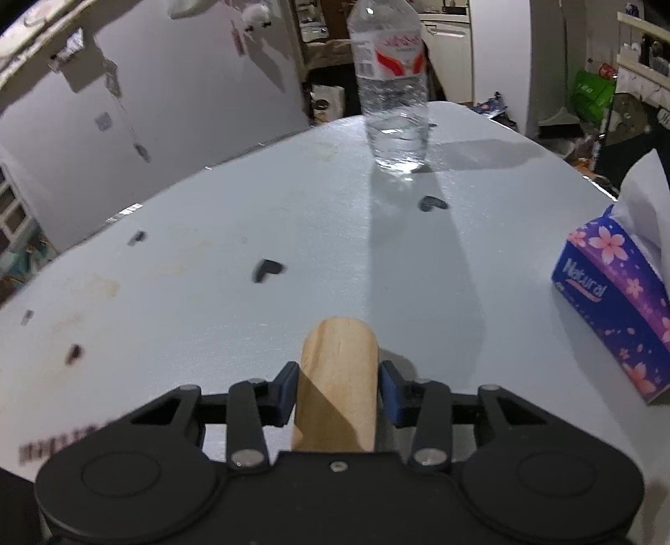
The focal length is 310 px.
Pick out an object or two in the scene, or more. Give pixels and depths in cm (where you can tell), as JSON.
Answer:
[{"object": "clear water bottle", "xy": [393, 83]}, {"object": "purple tissue box", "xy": [611, 302]}, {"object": "wooden block", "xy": [338, 377], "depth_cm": 12.2}]

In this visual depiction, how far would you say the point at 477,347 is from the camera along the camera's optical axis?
0.174 metres

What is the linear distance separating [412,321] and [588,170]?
1.579 meters

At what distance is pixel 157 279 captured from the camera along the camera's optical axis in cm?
26.7

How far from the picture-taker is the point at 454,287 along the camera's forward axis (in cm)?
20.5

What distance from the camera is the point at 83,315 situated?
259mm

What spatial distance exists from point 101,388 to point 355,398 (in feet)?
0.745

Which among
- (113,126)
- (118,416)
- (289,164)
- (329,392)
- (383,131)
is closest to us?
(329,392)

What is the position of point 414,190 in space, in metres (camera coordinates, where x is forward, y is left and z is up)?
(0.283, -0.070, 0.096)

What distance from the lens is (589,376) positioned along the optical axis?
142 mm

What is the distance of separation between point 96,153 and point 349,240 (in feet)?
3.425

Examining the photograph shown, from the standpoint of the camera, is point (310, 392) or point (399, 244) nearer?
point (310, 392)

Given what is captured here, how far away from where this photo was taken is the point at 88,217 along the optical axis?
0.846 metres

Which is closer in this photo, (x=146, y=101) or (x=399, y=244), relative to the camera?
(x=399, y=244)

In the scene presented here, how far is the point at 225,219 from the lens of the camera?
30.8cm

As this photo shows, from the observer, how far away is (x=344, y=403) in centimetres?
11.4

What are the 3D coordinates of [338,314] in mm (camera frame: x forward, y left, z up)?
(208, 2, -15)

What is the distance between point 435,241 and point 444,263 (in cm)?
2.5
